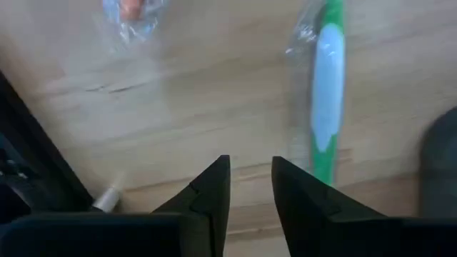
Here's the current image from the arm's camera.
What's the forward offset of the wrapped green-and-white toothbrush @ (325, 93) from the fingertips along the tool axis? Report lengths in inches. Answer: approx. 0.4 inches
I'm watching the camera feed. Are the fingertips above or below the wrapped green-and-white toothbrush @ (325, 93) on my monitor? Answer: below
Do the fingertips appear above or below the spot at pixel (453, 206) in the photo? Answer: above
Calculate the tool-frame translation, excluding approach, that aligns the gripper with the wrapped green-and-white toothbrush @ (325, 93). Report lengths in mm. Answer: right: 34 millimetres, up: 35 millimetres
